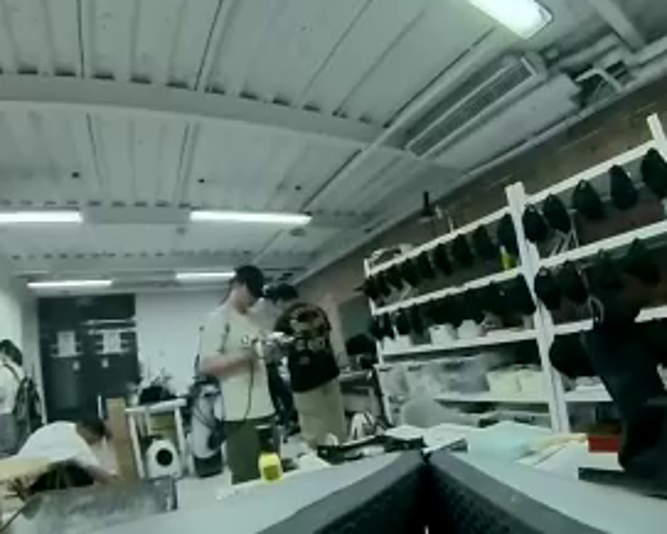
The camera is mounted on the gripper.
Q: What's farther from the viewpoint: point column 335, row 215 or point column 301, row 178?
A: Point column 335, row 215.
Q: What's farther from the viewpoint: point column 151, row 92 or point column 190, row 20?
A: Point column 151, row 92.
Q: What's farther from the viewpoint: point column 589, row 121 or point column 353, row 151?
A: Point column 353, row 151.
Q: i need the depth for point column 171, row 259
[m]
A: About 5.63 meters.
